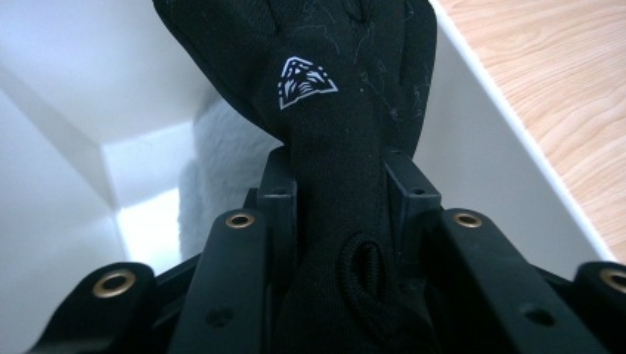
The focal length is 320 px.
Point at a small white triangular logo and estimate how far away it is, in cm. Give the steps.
Position in the image: (306, 81)
Endpoints: (277, 86), (324, 71)
Span in pixels = √((324 − 277)² + (86 − 71)²) = 49 px
True span ≈ 1.5 cm
Distance = focal length × true span / span in pixels = 320 × 1.5 / 49 = 9.8 cm
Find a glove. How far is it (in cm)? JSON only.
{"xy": [332, 148], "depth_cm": 9.0}
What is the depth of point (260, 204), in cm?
8.2
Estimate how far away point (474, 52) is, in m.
0.343
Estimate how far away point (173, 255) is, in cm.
23.3
